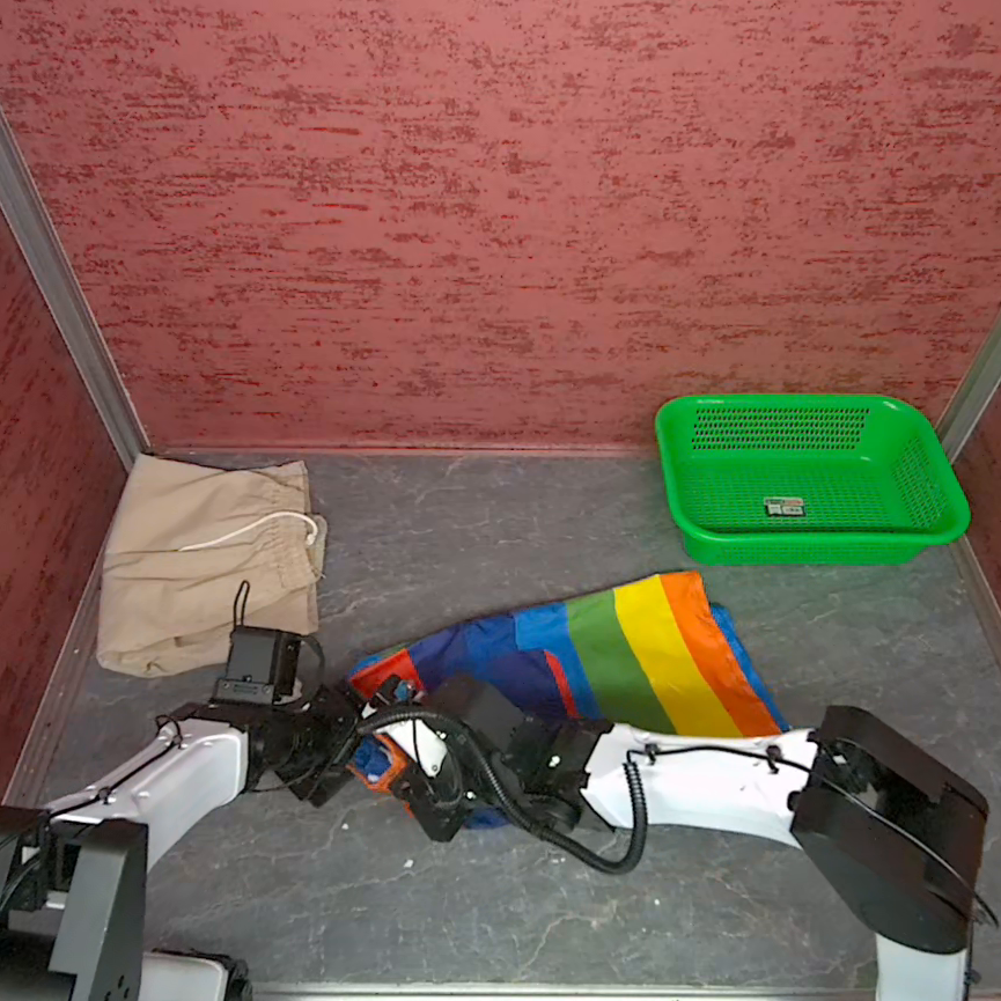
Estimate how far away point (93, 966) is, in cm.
43.2
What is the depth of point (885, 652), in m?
1.036
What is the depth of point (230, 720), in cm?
66.0
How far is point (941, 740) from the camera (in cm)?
95.9
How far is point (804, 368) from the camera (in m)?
1.157
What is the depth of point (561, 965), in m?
0.801
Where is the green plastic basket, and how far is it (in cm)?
(855, 481), 121.2 cm
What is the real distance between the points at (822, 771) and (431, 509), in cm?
74.7
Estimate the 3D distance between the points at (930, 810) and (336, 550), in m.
0.795
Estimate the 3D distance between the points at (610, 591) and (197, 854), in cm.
54.8
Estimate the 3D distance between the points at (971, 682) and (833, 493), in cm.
31.4
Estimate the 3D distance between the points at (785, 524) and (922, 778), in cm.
68.1
